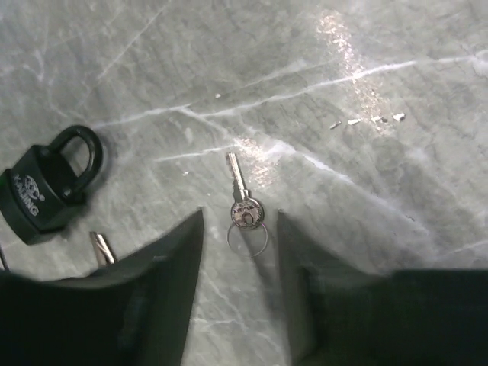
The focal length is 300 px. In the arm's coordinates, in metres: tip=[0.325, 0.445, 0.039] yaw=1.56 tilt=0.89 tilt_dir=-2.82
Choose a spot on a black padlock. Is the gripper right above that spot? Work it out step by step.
Black padlock: at (42, 190)
Spot straight below the gripper: (253, 213)
Offset right in the picture ≈ -0.138 m
Offset up in the picture ≈ 0.011 m
Picture right, in the arm's axes = (cos(yaw), sin(yaw)) = (cos(1.56), sin(1.56)) = (0.011, 1.000)
Picture up, in the arm's axes = (-sin(yaw), cos(yaw)) = (-1.000, 0.011)
Move = offset right × picture right + offset up × picture up = -0.138 × (0.011, 1.000) + 0.011 × (-1.000, 0.011) = (-0.013, -0.138) m
Target = tip + move = (0.325, 0.445) + (-0.013, -0.138) = (0.312, 0.307) m
Distance to move = √((-0.013)² + (-0.138)²) = 0.139 m
Lined up (within 0.02 m)? 0.139 ≥ 0.02, so no
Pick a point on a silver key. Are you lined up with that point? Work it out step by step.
Silver key: at (239, 179)
Spot straight below the gripper: (253, 213)
Offset right in the picture ≈ -0.008 m
Offset up in the picture ≈ 0.019 m
Picture right, in the arm's axes = (cos(yaw), sin(yaw)) = (cos(1.56), sin(1.56)) = (0.011, 1.000)
Picture up, in the arm's axes = (-sin(yaw), cos(yaw)) = (-1.000, 0.011)
Move = offset right × picture right + offset up × picture up = -0.008 × (0.011, 1.000) + 0.019 × (-1.000, 0.011) = (-0.019, -0.008) m
Target = tip + move = (0.325, 0.445) + (-0.019, -0.008) = (0.306, 0.437) m
Distance to move = √((-0.019)² + (-0.008)²) = 0.021 m
Lined up (within 0.02 m)? 0.021 ≥ 0.02, so no
